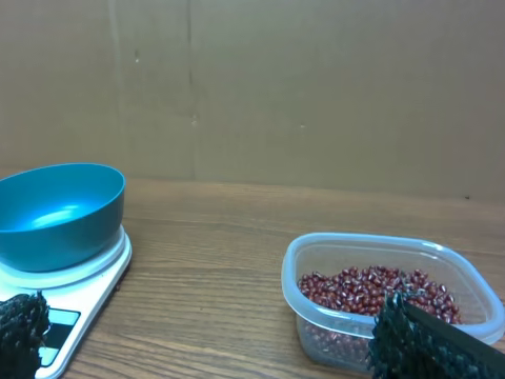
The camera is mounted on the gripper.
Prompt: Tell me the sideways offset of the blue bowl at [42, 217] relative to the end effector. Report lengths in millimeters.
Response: About 224 mm left, I think.

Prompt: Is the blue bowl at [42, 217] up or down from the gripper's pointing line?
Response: It's down in the gripper's frame.

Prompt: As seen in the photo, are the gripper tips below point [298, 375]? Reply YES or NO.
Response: NO.

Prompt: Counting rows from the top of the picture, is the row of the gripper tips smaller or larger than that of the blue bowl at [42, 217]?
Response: The row number is larger for the gripper tips.

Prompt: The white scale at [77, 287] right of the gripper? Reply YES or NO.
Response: NO.

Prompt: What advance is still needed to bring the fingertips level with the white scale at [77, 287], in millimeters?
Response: Estimated 202 mm.

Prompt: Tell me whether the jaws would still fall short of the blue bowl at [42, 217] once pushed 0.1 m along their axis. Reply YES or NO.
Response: YES.

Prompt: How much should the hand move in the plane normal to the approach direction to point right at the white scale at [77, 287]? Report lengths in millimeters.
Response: Move 142 mm left and 167 mm down.

